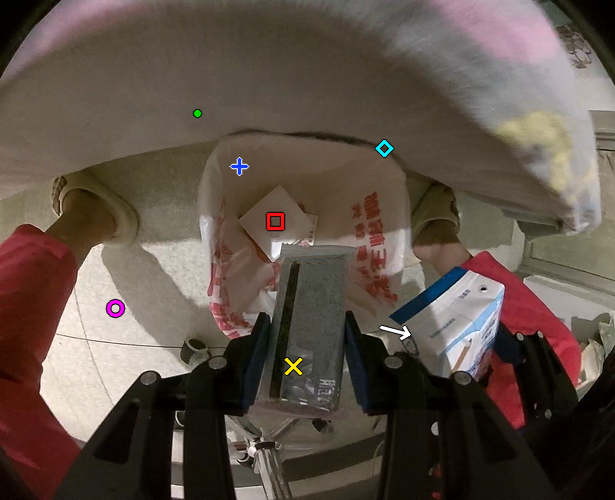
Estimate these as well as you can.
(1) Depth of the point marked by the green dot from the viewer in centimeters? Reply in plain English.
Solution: The camera's distance to the point marked by the green dot comes out to 12.6 cm.
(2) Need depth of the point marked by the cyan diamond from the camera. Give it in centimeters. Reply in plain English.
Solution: The point marked by the cyan diamond is at a depth of 22.4 cm.
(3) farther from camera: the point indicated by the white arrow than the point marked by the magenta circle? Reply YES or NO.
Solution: NO.
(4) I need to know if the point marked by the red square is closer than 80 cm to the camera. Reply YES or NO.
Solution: YES.
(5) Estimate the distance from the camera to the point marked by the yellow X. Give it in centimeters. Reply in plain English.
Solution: The depth of the point marked by the yellow X is 9.9 cm.
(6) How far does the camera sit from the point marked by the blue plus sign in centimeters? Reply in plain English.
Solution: The depth of the point marked by the blue plus sign is 24.0 cm.
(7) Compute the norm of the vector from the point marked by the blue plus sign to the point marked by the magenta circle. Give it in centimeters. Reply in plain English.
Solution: In the real scene, the point marked by the blue plus sign and the point marked by the magenta circle are separated by 40.4 cm, point to point.
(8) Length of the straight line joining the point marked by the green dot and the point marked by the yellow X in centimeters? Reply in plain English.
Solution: In the real scene, the point marked by the green dot and the point marked by the yellow X are separated by 16.4 cm, point to point.
